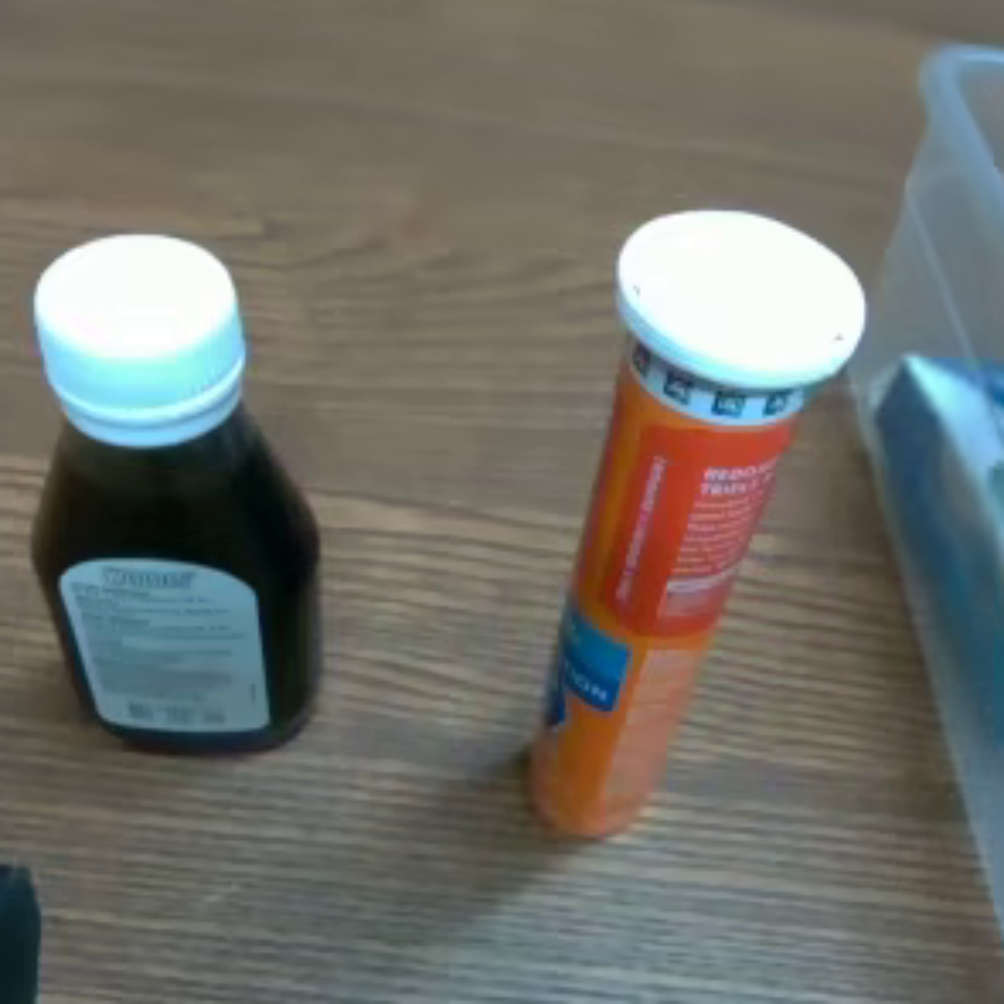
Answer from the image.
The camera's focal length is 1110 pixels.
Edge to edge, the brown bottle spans 43mm.
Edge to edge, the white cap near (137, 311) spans 29mm.
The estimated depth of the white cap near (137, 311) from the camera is 165mm.
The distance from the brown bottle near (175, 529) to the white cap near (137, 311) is 39mm.
